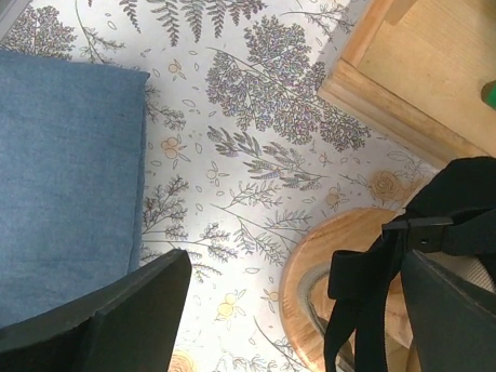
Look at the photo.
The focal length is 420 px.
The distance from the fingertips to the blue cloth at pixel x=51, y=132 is 0.246 m.
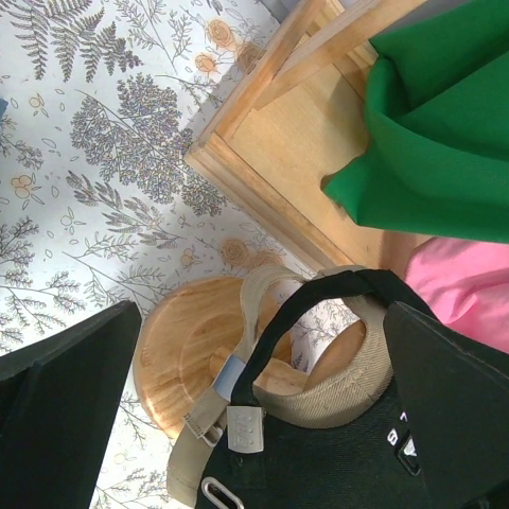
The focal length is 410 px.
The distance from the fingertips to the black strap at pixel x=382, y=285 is 0.103 m.
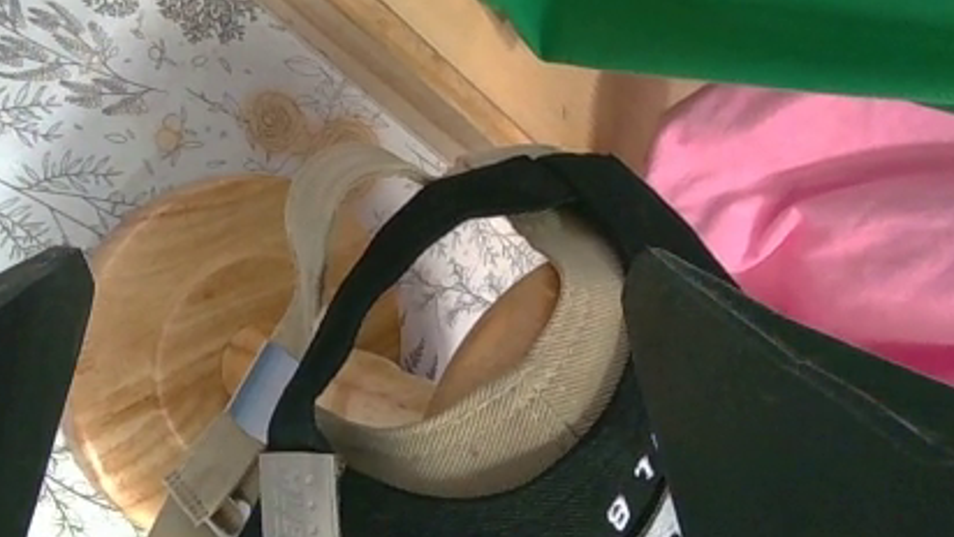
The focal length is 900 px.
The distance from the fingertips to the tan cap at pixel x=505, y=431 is 0.060 m.
